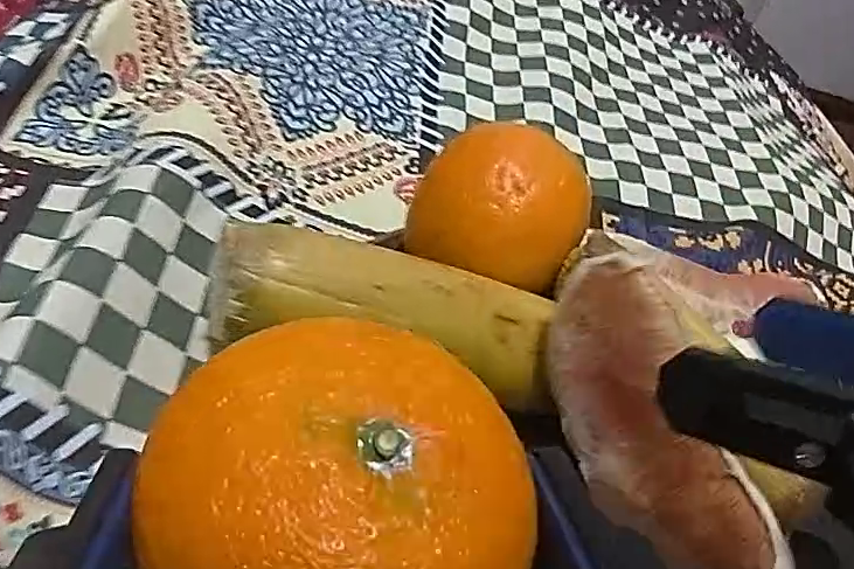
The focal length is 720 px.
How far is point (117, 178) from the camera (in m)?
0.227
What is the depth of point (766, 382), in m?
0.118
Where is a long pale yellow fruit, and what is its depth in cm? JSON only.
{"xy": [276, 271], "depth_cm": 17.6}
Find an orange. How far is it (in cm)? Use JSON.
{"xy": [334, 487], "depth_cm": 9.4}
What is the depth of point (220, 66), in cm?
29.2
